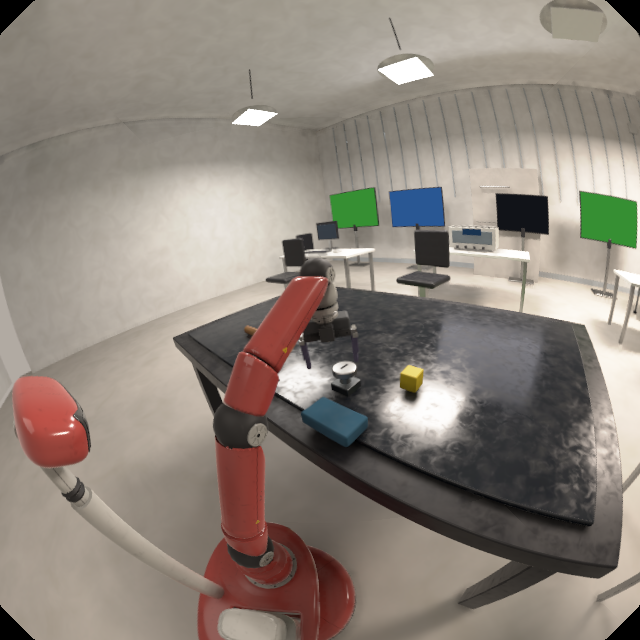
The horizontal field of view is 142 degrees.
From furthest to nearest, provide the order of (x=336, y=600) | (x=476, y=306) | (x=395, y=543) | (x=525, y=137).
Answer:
(x=525, y=137), (x=476, y=306), (x=395, y=543), (x=336, y=600)

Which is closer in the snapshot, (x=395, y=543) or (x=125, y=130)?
(x=395, y=543)

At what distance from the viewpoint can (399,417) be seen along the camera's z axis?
0.558 m

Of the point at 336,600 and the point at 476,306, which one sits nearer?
the point at 336,600

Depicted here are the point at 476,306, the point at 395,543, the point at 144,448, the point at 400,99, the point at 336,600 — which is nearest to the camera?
the point at 336,600

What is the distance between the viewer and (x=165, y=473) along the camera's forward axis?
1.244 metres

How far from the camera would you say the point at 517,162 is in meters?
3.628

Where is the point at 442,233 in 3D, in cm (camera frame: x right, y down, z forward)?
(140.8, -99.4, 262.8)

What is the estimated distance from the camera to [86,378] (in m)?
2.486

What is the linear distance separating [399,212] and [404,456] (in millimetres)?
6020

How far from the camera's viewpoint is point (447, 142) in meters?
4.488

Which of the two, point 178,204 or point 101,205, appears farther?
point 178,204

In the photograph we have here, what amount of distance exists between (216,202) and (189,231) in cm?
95.6

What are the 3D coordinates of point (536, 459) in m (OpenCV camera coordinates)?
(0.436, 0.281, 0.336)

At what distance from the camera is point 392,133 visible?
17.455 feet

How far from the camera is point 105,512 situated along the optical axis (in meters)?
0.224

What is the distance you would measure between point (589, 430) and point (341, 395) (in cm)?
67.3

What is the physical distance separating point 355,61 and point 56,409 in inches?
223.28

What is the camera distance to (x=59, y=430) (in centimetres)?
14.3

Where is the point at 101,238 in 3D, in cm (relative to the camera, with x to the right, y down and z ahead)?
(-424.1, -158.2, 357.4)

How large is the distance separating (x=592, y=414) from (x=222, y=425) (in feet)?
2.793

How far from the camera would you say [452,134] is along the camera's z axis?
14.258ft

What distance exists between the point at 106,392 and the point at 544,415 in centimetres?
350.1
